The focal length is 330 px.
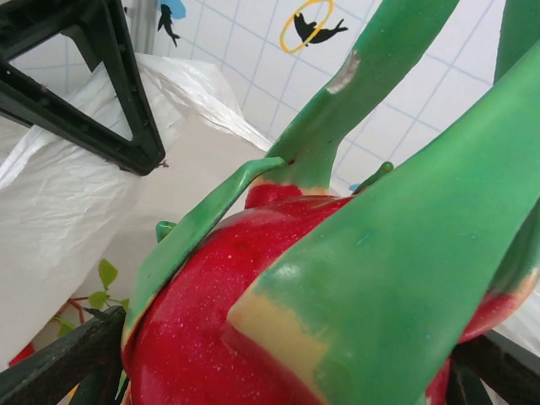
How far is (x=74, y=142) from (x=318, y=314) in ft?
0.35

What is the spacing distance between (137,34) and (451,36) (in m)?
0.58

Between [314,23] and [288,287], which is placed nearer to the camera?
[288,287]

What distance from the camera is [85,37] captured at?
0.13 metres

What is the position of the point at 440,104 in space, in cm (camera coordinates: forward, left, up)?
(47.8, -24.4, 14.4)

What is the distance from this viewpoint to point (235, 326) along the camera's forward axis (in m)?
0.07

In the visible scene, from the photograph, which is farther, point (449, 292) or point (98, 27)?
point (98, 27)

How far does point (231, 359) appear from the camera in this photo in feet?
0.21

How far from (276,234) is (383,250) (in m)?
0.02

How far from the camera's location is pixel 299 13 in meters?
0.53

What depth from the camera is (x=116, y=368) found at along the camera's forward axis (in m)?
0.09

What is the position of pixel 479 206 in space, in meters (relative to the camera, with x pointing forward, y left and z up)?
(0.064, -0.040, -0.001)

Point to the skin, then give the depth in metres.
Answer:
(253, 329), 0.063 metres

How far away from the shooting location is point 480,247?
0.06 m

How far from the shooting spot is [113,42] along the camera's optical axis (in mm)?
118

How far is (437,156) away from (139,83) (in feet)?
0.37

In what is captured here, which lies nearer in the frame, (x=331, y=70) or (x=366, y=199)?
(x=366, y=199)

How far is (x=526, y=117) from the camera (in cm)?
6.5
